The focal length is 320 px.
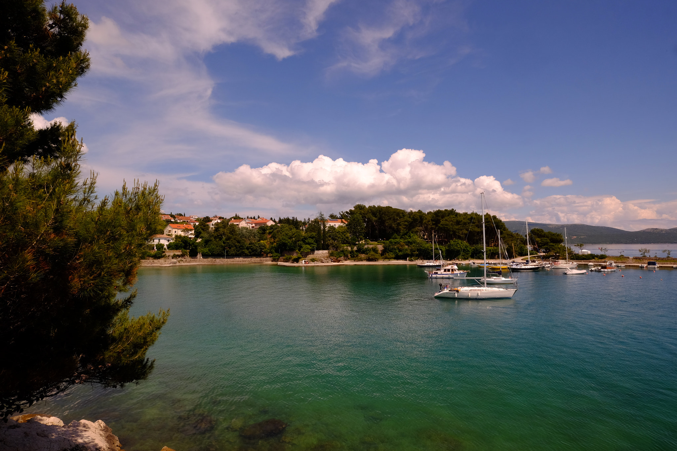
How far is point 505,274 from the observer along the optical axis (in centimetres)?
6306

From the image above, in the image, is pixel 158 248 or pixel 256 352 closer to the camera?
pixel 256 352

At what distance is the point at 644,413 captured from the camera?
12.4 meters

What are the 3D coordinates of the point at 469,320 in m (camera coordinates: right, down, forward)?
(11.17, 8.13, 26.95)

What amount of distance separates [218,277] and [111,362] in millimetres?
55280

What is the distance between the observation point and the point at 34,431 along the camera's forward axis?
8.45 meters

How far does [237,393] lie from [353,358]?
6.93 m

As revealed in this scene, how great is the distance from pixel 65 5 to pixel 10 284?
6.30 m

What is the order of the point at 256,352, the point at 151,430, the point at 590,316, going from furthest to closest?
the point at 590,316 → the point at 256,352 → the point at 151,430

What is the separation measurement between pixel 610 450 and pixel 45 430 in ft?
56.6

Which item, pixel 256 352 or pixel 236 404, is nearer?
pixel 236 404

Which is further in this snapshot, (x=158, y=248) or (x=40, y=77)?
(x=158, y=248)

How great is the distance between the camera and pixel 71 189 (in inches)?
211

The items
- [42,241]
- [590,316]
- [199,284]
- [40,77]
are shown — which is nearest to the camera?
[42,241]

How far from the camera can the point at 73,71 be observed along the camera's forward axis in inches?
256

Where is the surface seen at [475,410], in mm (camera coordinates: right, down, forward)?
(5504, 7467, 12703)

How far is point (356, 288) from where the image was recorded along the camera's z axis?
148 ft

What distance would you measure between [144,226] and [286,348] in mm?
16291

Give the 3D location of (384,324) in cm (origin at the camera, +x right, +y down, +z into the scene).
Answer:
(376, 809, 2575)

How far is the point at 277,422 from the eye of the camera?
1197 centimetres

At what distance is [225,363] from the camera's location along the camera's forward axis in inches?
705

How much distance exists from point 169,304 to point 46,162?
3295 centimetres

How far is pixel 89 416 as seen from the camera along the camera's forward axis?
12.6 m
